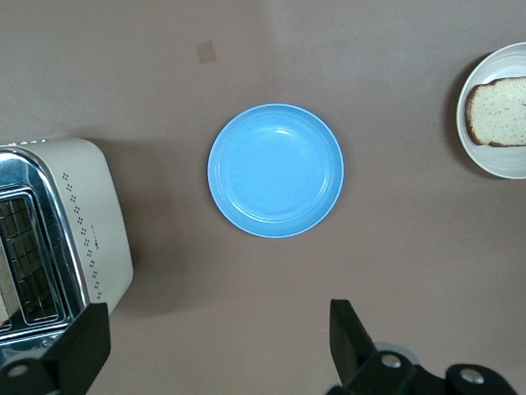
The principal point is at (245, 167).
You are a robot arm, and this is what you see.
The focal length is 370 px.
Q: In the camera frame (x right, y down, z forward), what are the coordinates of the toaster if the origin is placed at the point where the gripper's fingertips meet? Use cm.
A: [-20.2, -3.4, 22.1]
